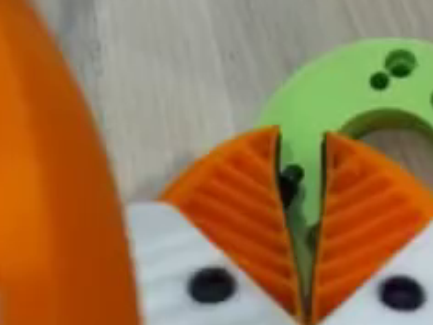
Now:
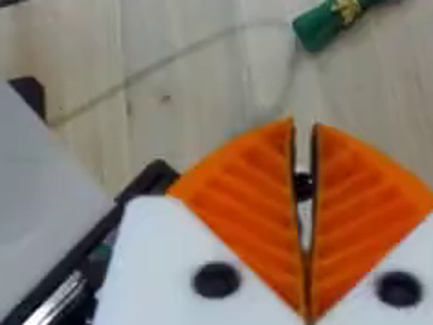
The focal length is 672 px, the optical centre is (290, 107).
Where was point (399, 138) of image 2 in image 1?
out of view
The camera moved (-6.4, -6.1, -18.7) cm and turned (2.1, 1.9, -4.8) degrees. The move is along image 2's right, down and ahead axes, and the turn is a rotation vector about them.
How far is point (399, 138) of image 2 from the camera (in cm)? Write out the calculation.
In image 1: out of view, so can't triangulate
Depth ≈ 44.3 cm
